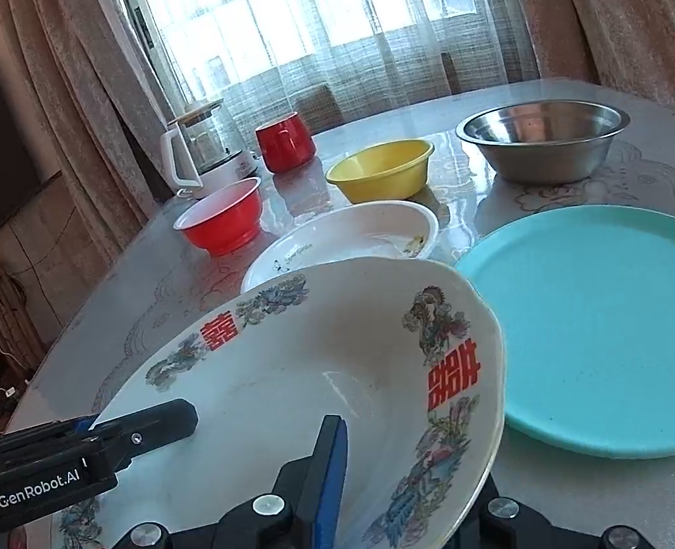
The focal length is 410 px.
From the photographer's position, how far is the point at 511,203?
331mm

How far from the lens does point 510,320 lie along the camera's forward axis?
213mm

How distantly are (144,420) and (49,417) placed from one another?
0.286m

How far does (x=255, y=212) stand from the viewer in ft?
1.493

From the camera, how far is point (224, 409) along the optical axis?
0.178 m

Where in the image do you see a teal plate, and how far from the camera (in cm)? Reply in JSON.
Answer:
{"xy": [625, 322], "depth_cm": 17.8}

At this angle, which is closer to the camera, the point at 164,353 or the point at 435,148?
the point at 164,353

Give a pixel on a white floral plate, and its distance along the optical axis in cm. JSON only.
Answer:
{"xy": [354, 242], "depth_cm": 34.8}

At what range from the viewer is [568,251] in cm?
24.1

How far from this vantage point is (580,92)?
595mm

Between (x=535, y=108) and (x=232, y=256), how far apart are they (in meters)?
0.376

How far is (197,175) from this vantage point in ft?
2.268

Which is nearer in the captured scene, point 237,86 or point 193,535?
point 193,535

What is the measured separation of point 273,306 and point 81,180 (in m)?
1.253

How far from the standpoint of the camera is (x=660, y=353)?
152 mm

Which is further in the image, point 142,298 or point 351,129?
point 351,129

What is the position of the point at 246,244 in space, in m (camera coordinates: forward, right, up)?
(0.465, -0.107, 0.036)

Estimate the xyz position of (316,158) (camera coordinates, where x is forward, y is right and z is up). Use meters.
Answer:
(0.680, -0.038, 0.199)

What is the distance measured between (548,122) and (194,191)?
1.966 ft
